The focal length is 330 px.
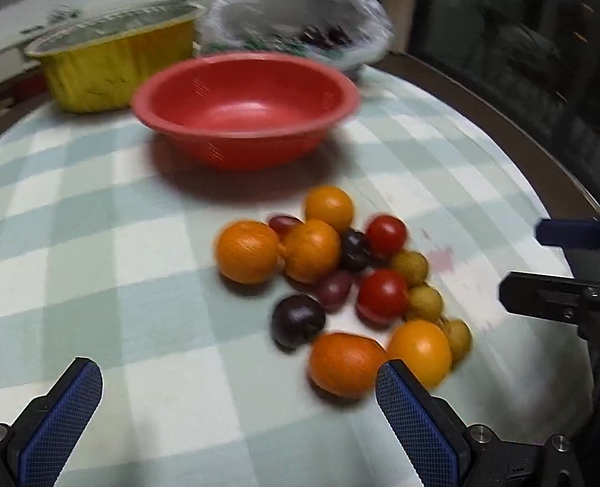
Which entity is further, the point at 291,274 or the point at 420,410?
the point at 291,274

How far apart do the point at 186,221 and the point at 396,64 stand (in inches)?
94.44

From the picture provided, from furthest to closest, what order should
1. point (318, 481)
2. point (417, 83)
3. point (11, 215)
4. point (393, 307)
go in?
point (417, 83), point (11, 215), point (393, 307), point (318, 481)

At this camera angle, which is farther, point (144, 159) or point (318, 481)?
point (144, 159)

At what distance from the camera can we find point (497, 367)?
18.4 cm

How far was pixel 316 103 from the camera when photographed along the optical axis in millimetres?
321

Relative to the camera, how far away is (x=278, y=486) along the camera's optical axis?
0.417 ft

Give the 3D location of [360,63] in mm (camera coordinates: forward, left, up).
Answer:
(371, -84, 224)

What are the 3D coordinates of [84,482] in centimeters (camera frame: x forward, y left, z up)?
(10.6, 10.0, -11.9)

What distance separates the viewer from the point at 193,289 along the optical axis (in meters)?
0.193

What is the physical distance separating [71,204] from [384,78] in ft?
1.605

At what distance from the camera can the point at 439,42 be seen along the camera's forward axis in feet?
7.221

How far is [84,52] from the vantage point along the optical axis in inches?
10.07

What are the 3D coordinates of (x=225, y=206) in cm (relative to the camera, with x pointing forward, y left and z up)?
(24.4, 5.5, 2.8)

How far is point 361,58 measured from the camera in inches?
14.25

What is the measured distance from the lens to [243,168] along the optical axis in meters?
0.257

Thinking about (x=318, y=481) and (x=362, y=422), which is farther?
(x=362, y=422)

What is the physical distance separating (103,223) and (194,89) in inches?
7.13

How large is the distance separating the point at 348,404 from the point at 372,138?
0.892ft

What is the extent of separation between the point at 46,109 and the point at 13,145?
9.6 centimetres

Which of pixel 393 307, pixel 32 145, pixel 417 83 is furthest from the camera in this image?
pixel 417 83

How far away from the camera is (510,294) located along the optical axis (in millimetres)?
133

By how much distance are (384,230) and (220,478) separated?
0.562ft
